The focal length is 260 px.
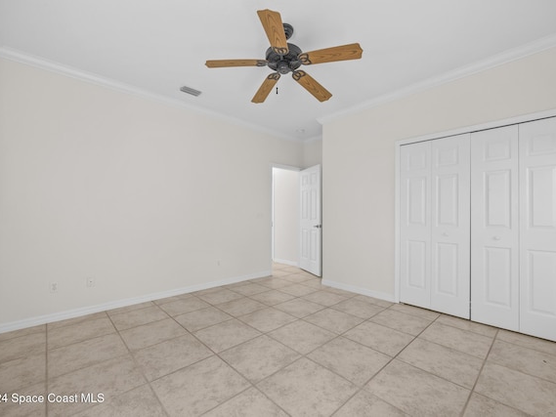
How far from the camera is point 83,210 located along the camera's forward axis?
10.8 ft

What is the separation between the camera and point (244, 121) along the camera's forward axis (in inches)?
192

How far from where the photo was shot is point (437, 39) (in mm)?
2552

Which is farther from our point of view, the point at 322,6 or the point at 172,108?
the point at 172,108

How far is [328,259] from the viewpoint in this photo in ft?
14.9

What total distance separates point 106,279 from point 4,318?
94cm

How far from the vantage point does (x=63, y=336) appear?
274 cm

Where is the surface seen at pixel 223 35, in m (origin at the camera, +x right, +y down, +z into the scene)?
(-0.53, -1.69, 2.55)

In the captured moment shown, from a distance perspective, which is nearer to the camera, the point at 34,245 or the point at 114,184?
the point at 34,245

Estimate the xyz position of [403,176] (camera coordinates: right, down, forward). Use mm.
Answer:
(1767, -453, 3614)

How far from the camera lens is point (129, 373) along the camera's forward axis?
2.12m

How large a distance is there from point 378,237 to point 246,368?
2633 mm

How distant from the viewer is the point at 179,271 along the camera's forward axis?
13.5ft

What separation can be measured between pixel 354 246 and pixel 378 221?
0.60 metres

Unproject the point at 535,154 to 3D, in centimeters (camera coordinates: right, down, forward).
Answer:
(266, -55, 261)

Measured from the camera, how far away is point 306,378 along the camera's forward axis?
2.02 metres

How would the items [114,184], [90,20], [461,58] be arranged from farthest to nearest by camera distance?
[114,184] > [461,58] > [90,20]

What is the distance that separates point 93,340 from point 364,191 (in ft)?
12.7

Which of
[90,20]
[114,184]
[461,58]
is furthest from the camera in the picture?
[114,184]

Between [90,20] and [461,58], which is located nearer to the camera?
[90,20]

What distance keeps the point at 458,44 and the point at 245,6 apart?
7.11 feet

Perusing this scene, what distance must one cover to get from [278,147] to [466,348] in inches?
175

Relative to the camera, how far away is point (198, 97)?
12.9 ft
